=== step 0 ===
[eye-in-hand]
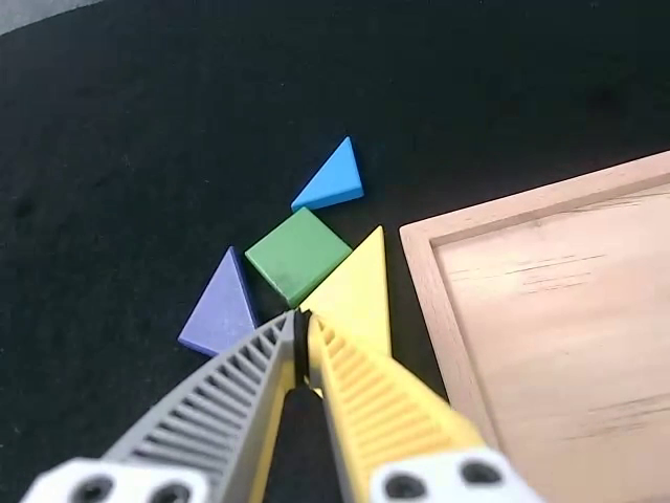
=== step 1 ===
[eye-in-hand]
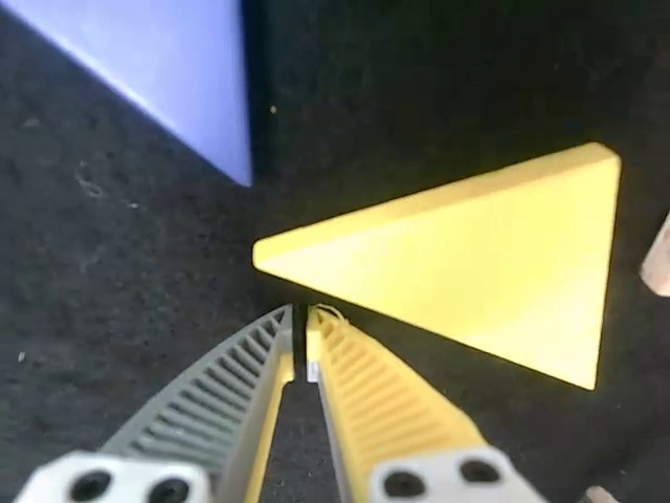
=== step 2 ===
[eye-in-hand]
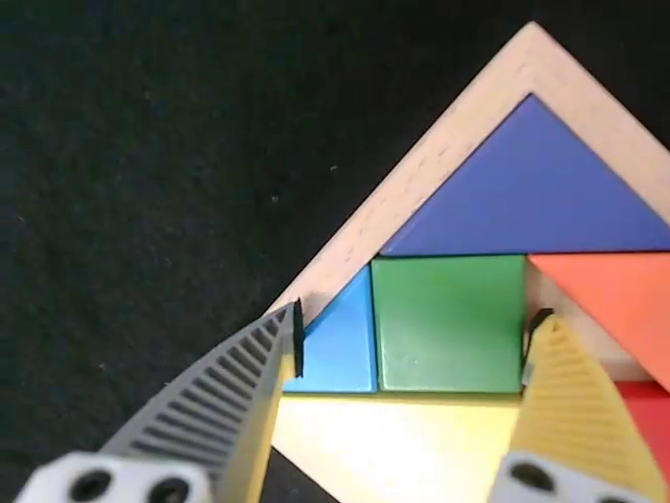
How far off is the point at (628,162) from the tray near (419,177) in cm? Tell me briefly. 4.4cm or so.
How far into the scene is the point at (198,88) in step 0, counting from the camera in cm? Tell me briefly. Looks like 28.6cm.
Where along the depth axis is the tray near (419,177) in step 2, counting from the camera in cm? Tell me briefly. 11.2cm, roughly.
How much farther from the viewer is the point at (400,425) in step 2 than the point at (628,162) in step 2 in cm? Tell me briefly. Something like 2.7cm.
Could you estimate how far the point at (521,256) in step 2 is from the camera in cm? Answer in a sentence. It's 11.3cm away.
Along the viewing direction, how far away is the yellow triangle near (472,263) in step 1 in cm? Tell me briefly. 10.3cm from the camera.
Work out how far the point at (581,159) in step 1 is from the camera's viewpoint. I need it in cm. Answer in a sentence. Its depth is about 9.1cm.
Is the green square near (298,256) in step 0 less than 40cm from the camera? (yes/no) Yes.
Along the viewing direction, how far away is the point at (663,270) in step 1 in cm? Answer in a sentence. I'd say 10.7cm.
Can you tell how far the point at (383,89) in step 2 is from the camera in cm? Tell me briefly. Roughly 11.0cm.
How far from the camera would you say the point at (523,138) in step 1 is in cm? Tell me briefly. Around 9.0cm.
